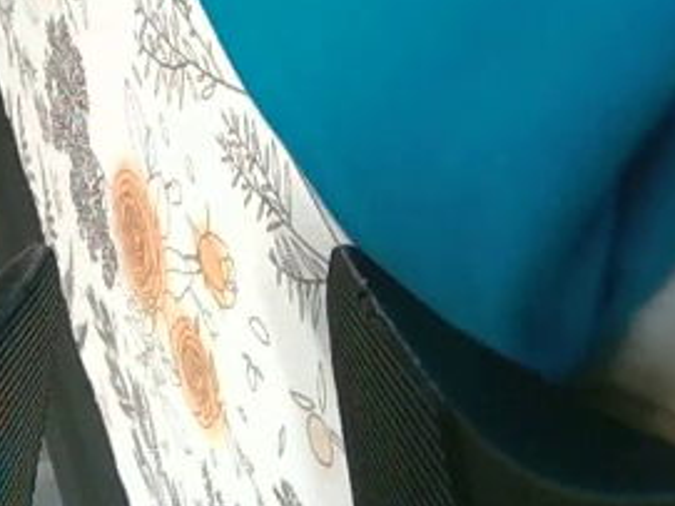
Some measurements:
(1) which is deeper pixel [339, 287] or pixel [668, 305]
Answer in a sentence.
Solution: That would be pixel [339, 287].
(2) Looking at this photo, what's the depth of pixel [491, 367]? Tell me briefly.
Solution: Depth: 101 mm.
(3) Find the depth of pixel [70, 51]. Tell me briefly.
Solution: Depth: 277 mm.
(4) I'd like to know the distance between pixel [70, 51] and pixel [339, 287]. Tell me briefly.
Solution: About 169 mm, straight-line.
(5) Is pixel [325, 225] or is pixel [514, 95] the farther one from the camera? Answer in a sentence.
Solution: Pixel [325, 225] is further.
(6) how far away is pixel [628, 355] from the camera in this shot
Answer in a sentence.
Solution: The camera is 106 mm from pixel [628, 355].
